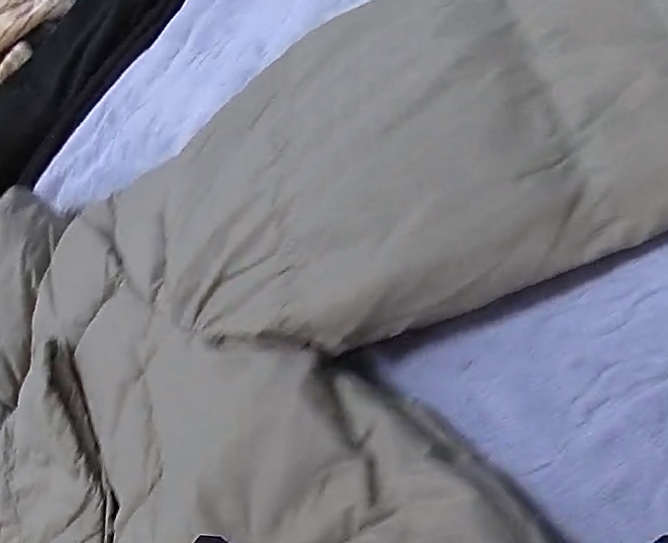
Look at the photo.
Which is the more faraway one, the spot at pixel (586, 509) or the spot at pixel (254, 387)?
The spot at pixel (254, 387)

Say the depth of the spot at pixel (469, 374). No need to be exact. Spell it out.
Eighteen centimetres

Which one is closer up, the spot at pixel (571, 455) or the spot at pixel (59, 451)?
The spot at pixel (571, 455)

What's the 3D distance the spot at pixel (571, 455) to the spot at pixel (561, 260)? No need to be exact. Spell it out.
Five centimetres

